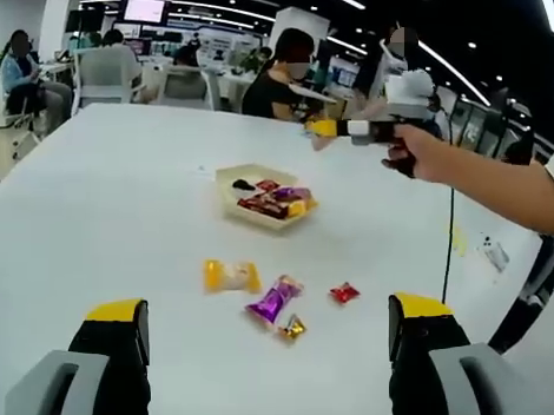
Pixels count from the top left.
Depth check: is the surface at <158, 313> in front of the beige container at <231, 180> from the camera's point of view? Yes.
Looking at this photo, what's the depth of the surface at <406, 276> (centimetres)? 41.3
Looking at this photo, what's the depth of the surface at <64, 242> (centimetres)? 26.6
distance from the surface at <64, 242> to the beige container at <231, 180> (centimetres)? 35.3
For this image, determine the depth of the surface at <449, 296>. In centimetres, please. 38.3
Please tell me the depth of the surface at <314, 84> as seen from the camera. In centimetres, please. 380.1
